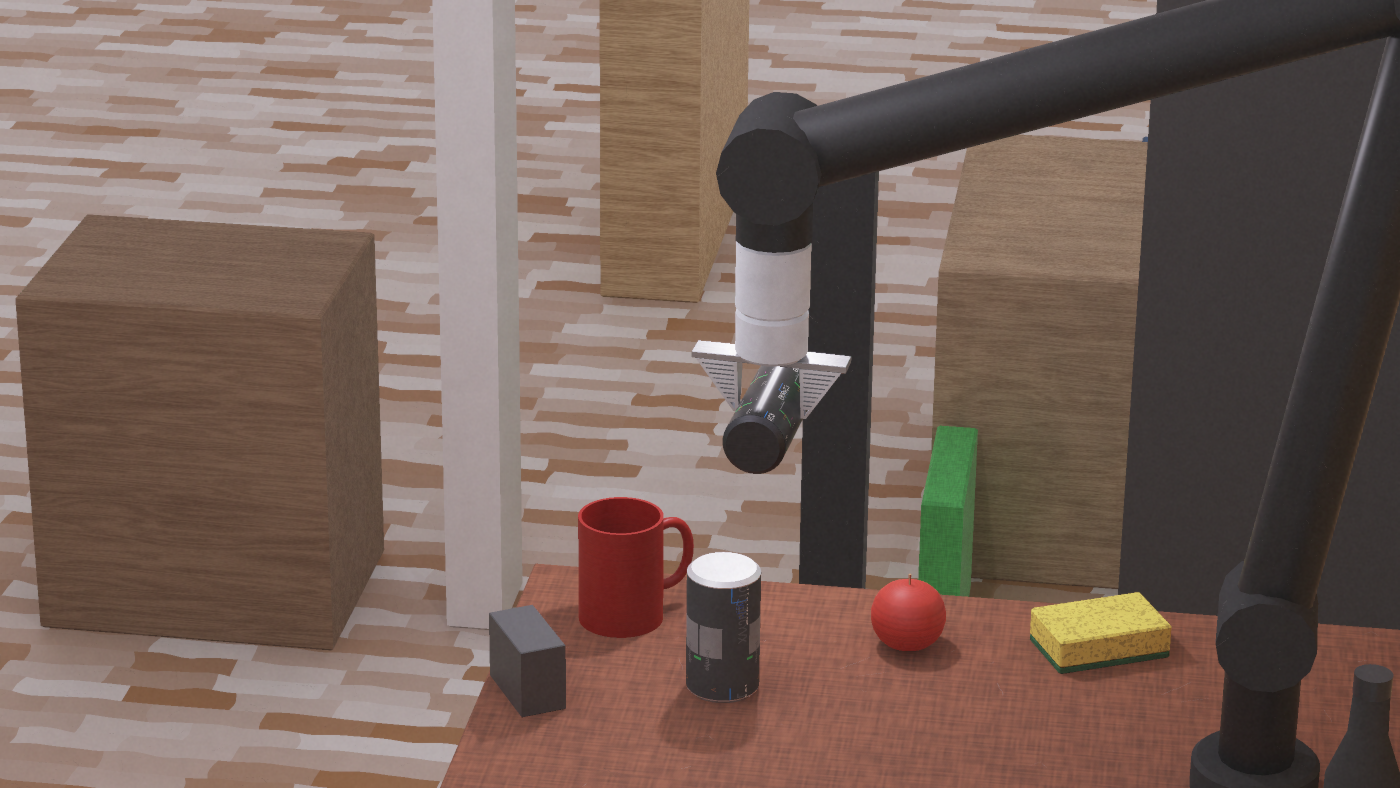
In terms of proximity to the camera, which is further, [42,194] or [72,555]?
[42,194]

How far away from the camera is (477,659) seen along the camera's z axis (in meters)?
4.54

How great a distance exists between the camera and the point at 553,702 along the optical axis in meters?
3.11

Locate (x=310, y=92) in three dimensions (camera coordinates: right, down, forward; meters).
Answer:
(-0.729, -0.564, 6.539)

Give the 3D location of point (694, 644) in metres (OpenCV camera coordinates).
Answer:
(-0.005, 0.223, 3.114)

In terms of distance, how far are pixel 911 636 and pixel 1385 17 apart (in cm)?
79.7

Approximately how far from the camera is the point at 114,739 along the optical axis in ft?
14.23

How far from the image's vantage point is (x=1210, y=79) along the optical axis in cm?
272.4

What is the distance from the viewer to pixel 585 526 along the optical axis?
10.533ft

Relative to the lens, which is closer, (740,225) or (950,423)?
(740,225)

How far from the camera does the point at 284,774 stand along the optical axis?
4.26m

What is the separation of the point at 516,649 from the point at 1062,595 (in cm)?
175.5

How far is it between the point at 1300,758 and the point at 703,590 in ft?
1.76

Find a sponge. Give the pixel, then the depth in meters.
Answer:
(1100, 633), 3.186 meters

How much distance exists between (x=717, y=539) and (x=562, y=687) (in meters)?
1.76

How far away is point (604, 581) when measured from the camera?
3218 mm

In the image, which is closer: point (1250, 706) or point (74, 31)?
point (1250, 706)

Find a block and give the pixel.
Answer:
[527, 660]

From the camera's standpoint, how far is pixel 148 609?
179.69 inches
